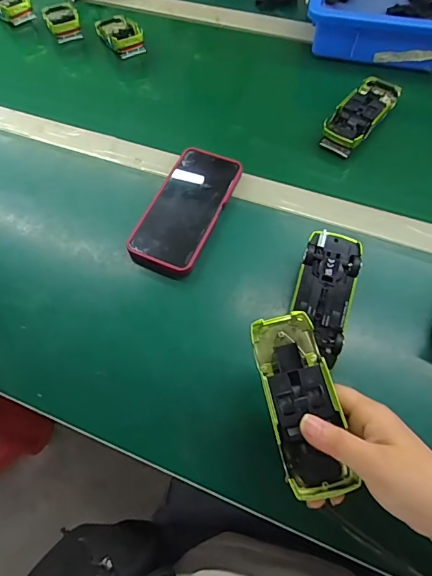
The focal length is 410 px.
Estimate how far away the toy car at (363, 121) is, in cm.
55.0
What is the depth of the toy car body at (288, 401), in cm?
32.4
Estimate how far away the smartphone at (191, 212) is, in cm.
48.4
